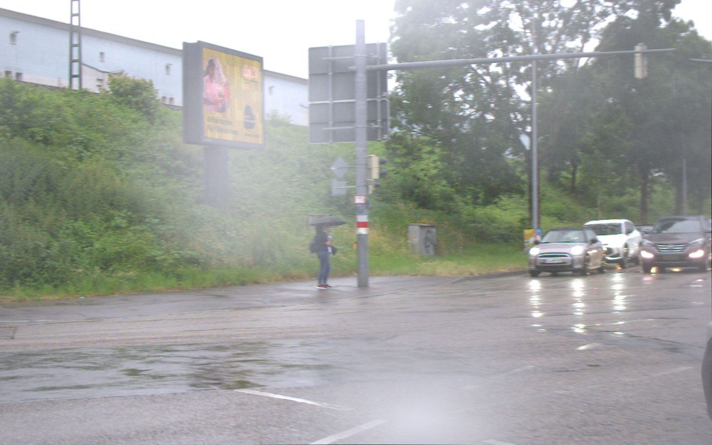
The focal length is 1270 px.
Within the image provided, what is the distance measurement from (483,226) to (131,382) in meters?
40.4

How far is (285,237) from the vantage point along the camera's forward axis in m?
33.7

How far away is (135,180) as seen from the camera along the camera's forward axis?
1343 inches

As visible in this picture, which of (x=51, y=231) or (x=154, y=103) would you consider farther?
(x=154, y=103)

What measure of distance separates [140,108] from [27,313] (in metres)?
19.5

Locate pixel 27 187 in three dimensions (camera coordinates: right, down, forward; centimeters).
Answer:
(-753, -71, 2938)

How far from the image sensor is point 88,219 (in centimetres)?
3037

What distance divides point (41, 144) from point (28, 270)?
19.6 ft

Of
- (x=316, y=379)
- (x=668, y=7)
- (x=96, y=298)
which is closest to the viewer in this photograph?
(x=316, y=379)

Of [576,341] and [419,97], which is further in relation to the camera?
[419,97]

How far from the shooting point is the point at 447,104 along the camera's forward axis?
45.6 m

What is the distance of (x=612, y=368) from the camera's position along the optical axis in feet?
37.3

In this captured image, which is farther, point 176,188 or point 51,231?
point 176,188

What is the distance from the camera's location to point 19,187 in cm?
2928

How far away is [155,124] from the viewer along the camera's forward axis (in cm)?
4150

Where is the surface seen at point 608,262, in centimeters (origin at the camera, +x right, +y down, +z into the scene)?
(763, 132, 3805)

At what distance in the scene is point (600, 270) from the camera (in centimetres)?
3652

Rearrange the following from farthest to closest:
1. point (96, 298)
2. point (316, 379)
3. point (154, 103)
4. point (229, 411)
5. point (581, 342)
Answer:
point (154, 103) → point (96, 298) → point (581, 342) → point (316, 379) → point (229, 411)

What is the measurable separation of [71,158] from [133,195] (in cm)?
232

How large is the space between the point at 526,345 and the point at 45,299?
15275mm

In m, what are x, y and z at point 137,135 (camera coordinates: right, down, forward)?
(-6.57, -2.48, 38.51)

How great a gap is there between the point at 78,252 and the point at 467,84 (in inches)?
790

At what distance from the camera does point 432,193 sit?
5440 cm
